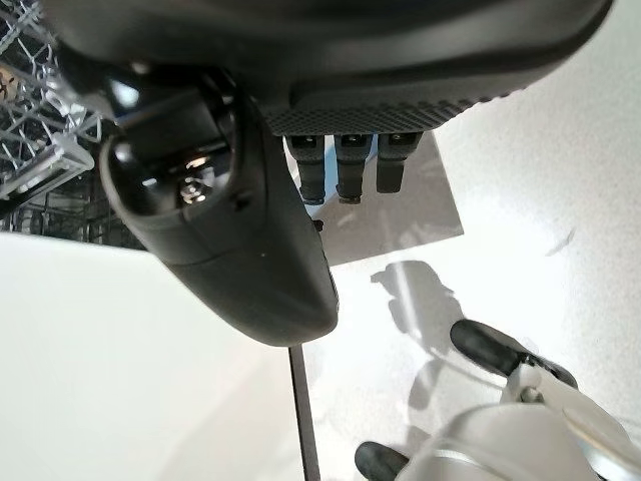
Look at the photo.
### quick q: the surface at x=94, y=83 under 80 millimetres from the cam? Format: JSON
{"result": true}

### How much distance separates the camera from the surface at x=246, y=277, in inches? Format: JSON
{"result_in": 2.5}

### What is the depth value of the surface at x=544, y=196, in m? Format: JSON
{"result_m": 0.580}

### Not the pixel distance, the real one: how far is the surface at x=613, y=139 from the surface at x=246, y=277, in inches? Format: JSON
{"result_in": 30.3}

